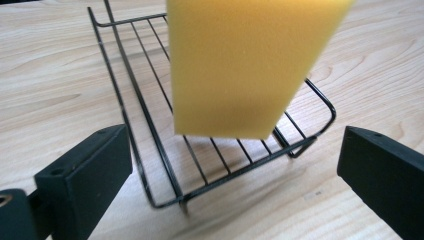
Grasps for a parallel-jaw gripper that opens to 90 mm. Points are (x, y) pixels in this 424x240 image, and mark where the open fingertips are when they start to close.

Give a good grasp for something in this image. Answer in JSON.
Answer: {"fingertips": [[235, 162], [247, 201]]}

